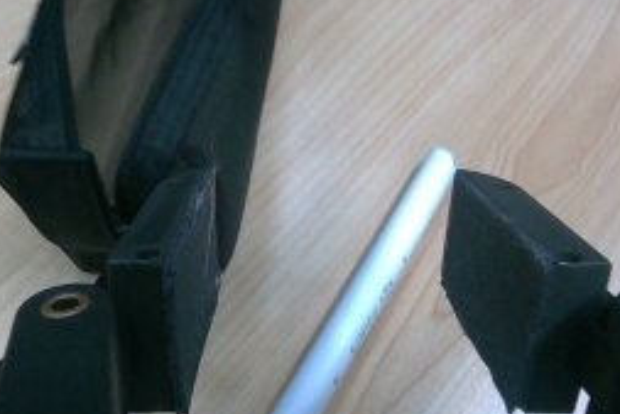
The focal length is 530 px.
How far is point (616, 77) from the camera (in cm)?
24.4
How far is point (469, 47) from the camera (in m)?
0.255
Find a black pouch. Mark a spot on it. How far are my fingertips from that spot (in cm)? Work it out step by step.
Where the fingertips would meet: pixel (329, 231), depth ≈ 11.4 cm
Black pouch: pixel (123, 170), depth ≈ 13.8 cm
Ahead = object depth - fingertip depth = 13.8 - 11.4 = 2.4 cm
Right of the fingertips ≈ -5.1 cm
Down from the fingertips ≈ -1.4 cm
Distance = sqrt(ahead^2 + right^2 + down^2) = sqrt(2.4^2 + (-5.1)^2 + (-1.4)^2) = 5.8 cm
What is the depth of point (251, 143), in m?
0.172
